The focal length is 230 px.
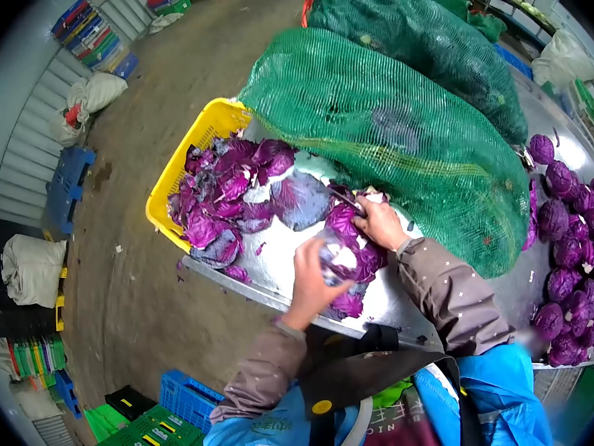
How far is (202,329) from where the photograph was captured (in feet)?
4.19

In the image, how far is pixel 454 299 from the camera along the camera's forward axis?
0.773 ft

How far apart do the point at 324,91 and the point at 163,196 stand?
2.593ft

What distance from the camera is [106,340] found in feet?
4.53

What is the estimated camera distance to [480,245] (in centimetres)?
33.3

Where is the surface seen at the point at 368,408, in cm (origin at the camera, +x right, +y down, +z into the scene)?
(7.2, 18.8, 16.6)

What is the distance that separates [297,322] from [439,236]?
30.6 centimetres

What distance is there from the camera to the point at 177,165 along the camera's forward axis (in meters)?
0.85

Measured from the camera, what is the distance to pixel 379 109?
0.37 metres

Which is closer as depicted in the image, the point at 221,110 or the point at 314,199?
the point at 314,199

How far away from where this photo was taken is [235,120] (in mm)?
976

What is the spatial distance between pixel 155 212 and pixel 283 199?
66.2cm

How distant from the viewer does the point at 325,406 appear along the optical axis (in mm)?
192

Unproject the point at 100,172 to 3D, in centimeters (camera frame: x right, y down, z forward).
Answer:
(-204.9, -54.2, 166.3)

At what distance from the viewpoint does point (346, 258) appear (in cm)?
36.5

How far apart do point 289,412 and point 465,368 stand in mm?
217

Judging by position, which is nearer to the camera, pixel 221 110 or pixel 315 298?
pixel 315 298

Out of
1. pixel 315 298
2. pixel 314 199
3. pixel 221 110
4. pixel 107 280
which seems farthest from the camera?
pixel 107 280

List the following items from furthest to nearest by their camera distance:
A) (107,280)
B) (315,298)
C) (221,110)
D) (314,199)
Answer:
1. (107,280)
2. (221,110)
3. (314,199)
4. (315,298)

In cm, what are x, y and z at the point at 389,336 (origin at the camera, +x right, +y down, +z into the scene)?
(16.4, 20.1, 34.6)

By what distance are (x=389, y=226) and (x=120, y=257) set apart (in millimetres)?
1979

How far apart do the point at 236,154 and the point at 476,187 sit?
55.4 cm

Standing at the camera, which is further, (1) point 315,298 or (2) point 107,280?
(2) point 107,280
